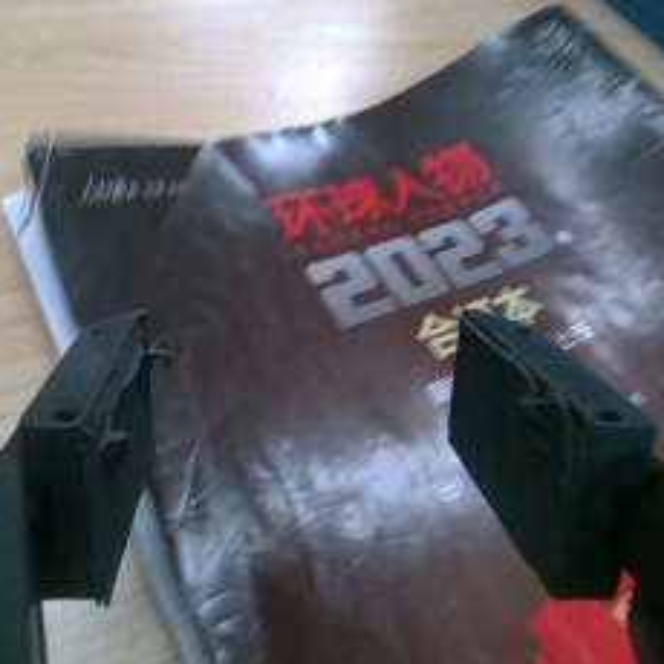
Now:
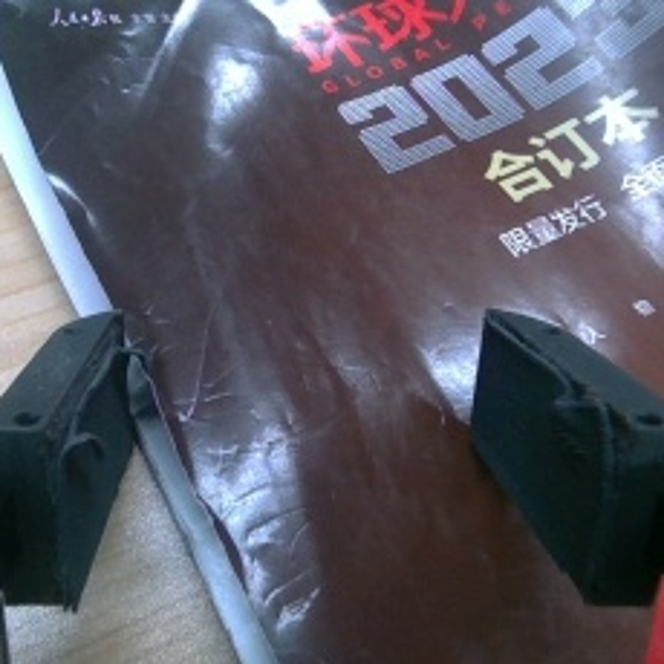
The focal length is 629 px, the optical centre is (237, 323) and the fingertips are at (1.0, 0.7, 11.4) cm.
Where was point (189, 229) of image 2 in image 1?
[184, 374]
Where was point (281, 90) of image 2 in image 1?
[262, 250]
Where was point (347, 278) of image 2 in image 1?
[305, 417]
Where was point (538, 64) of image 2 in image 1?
[459, 256]
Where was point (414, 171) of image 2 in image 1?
[364, 327]
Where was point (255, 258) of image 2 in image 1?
[232, 399]
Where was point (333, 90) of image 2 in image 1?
[304, 253]
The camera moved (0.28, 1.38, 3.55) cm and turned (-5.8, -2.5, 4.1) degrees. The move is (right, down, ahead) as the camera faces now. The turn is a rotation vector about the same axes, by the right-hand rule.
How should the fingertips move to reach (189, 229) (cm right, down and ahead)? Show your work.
In image 1: (184, 374)
Lens distortion: small
Corrected for the turn = (184, 374) rotated by (5.8, 2.5, -4.1) degrees = (213, 313)
Disparity in y = 313 - 229 = 84 px
Pixels from centre = 313 - 323 = -10 px
Depth = (focal length · move down - pixels from centre · move ahead) / disparity = (629 · 1.38 - (-10) · 3.55) / 84 = (868.02 - (-35.5)) / 84 = 903.52 / 84 = 10.8 cm
Right of the camera = (x - centre x) · depth / focal length = (189 - 237) · 10.8 / 629 = -0.8 cm
Down from the camera = (y - centre y) · depth / focal length = (229 - 323) · 10.8 / 629 = -1.6 cm
Offset = (right, down, depth) - fingertips = (-0.8, -1.6, 10.8) - (1.0, 0.7, 11.4) = (-1.8, -2.3, -0.6) cm
Is that point where the fingertips would close? no
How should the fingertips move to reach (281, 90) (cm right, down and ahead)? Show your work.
In image 1: (262, 250)
Lens distortion: small
Corrected for the turn = (262, 250) rotated by (5.8, 2.5, -4.1) degrees = (283, 182)
Disparity in y = 182 - 90 = 92 px
Pixels from centre = 182 - 323 = -141 px
Depth = (focal length · move down - pixels from centre · move ahead) / disparity = (629 · 1.38 - (-141) · 3.55) / 92 = (868.02 - (-500.55)) / 92 = 1368.57 / 92 = 14.9 cm
Right of the camera = (x - centre x) · depth / focal length = (281 - 237) · 14.9 / 629 = 1.0 cm
Down from the camera = (y - centre y) · depth / focal length = (90 - 323) · 14.9 / 629 = -5.5 cm
Offset = (right, down, depth) - fingertips = (1.0, -5.5, 14.9) - (1.0, 0.7, 11.4) = (0.0, -6.2, 3.5) cm
Is that point where the fingertips would close? no
